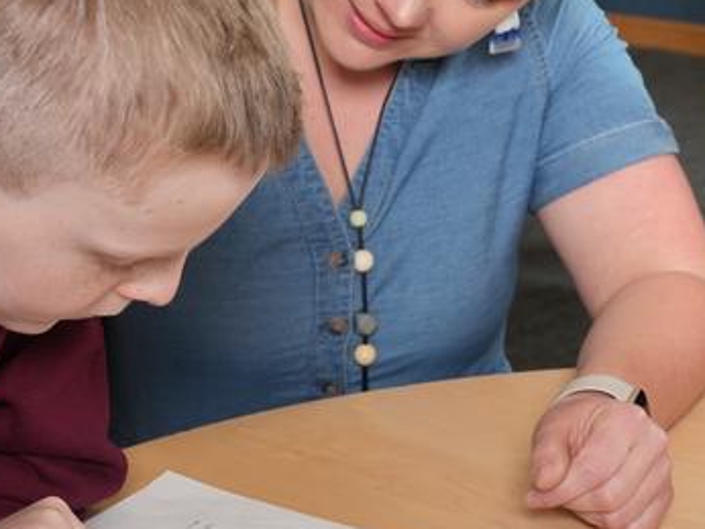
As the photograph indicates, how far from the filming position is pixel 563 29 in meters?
1.51

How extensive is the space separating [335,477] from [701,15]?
4168 mm

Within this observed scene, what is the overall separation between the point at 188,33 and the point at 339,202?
2.10 feet

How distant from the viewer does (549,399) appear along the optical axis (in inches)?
52.1

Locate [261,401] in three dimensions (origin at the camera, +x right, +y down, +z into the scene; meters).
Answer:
(-0.08, 0.12, 1.54)

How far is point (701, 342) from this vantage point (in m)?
1.36

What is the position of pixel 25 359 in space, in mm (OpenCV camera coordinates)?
(-212, 62, 1121)

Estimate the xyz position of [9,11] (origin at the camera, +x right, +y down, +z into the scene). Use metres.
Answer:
(-0.17, -0.12, 0.84)

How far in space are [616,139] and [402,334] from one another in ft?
0.81

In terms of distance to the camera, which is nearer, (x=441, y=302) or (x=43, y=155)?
(x=43, y=155)

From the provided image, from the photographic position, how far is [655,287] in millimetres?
1416

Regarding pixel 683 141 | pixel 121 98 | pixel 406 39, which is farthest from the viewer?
pixel 683 141

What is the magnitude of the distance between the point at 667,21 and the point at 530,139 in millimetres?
3842

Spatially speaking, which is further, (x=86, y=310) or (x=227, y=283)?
(x=227, y=283)

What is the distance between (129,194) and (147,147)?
0.10ft

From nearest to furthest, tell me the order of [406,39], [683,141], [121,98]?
[121,98], [406,39], [683,141]

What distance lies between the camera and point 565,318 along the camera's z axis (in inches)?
128

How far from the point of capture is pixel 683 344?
135 centimetres

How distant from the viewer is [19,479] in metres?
1.12

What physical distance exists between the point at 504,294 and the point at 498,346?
0.08 m

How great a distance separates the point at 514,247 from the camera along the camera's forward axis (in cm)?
157

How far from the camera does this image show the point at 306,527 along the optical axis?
1123 millimetres

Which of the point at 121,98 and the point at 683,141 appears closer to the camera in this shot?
the point at 121,98
